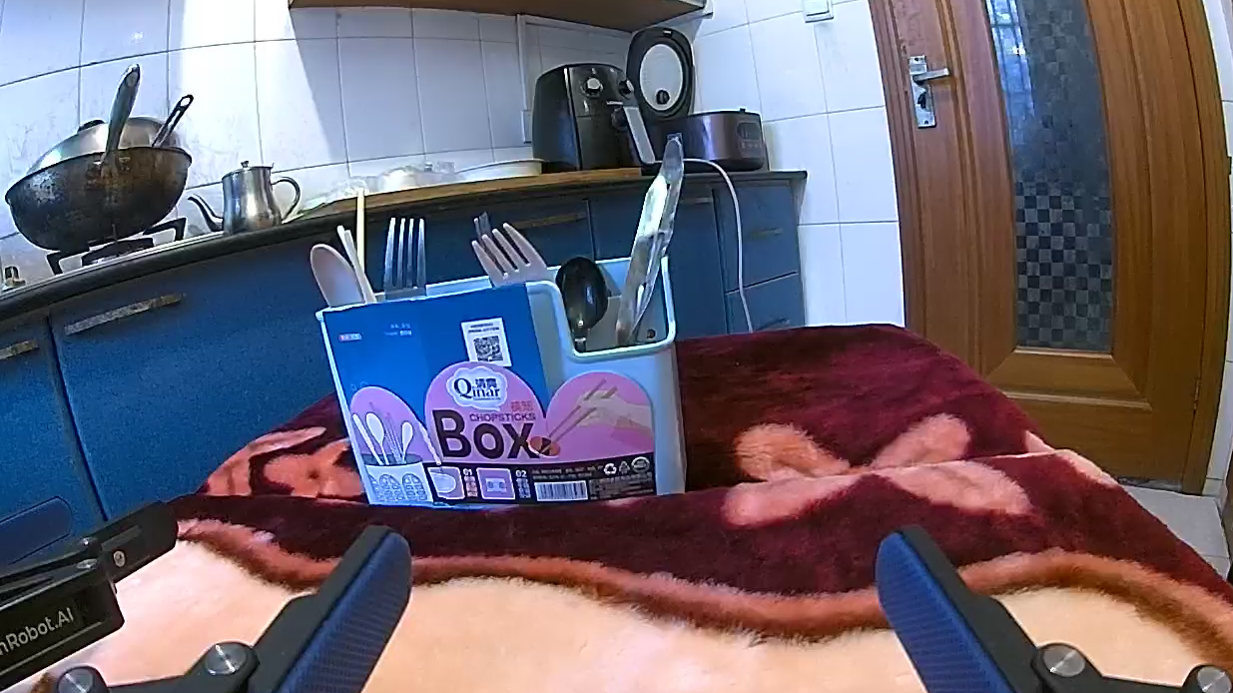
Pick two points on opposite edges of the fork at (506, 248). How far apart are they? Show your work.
True size: about 2.7 cm
Edge pixels: (495, 229), (524, 281)
Apparent size = sqrt((524 - 495)^2 + (281 - 229)^2) = 60 px
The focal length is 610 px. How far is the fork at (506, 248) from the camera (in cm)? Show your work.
Distance from the camera = focal length * true size / apparent size = 610 * 2.7 / 60 = 27.4 cm
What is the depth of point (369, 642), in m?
0.089
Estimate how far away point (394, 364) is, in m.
0.290
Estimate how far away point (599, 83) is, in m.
1.267
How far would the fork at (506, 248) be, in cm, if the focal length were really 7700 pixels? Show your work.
Distance from the camera = focal length * true size / apparent size = 7700 * 2.7 / 60 = 346.5 cm
